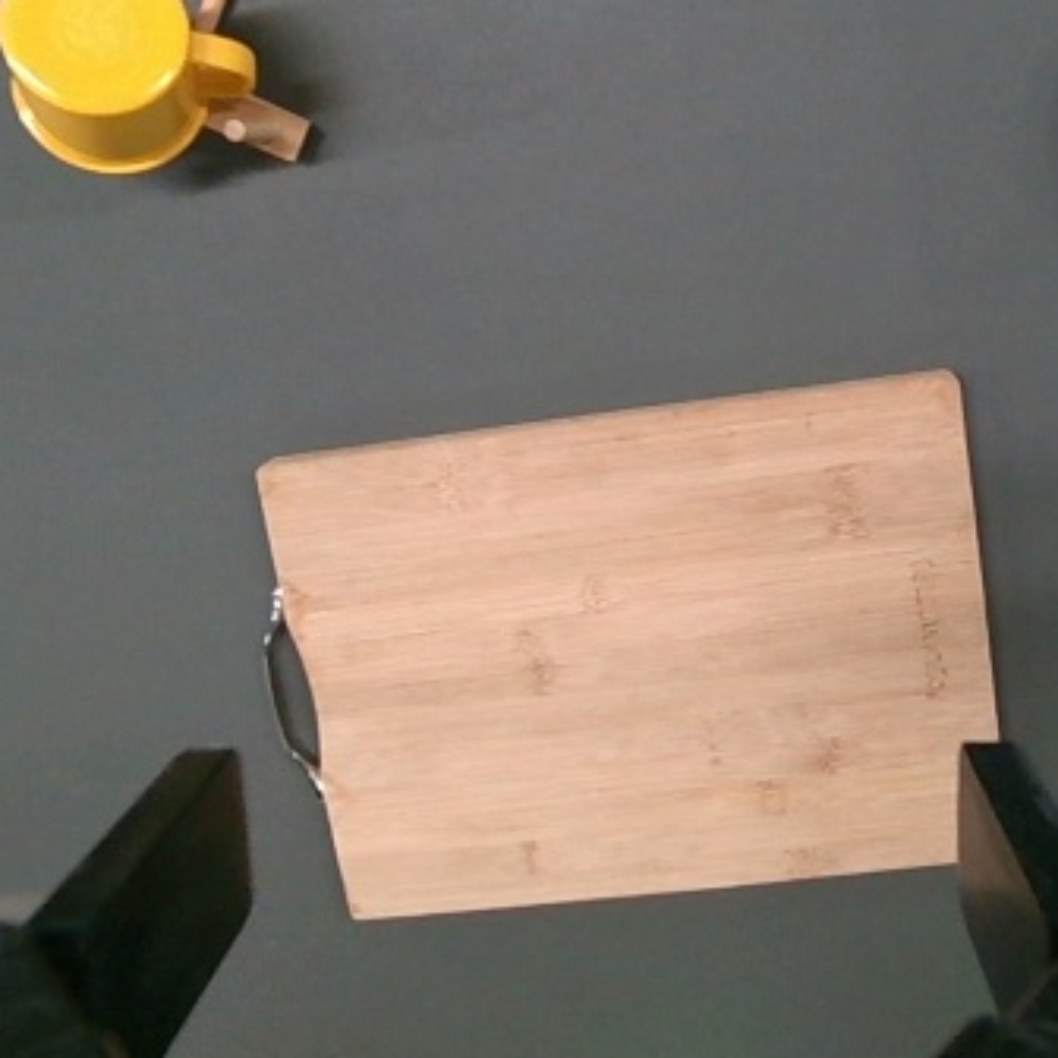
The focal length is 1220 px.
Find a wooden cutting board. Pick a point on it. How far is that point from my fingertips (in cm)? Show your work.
Where the fingertips would meet: pixel (606, 824), depth ≈ 16.4 cm
Wooden cutting board: pixel (656, 650), depth ≈ 58.0 cm
Ahead = object depth - fingertip depth = 58.0 - 16.4 = 41.6 cm
Right of the fingertips ≈ -0.2 cm
Down from the fingertips ≈ 7.4 cm
Total distance = sqrt(ahead^2 + right^2 + down^2) = sqrt(41.6^2 + (-0.2)^2 + 7.4^2) = 42.3 cm
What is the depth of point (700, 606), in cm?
57.5
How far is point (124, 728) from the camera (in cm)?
61.5
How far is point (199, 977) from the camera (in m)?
0.136
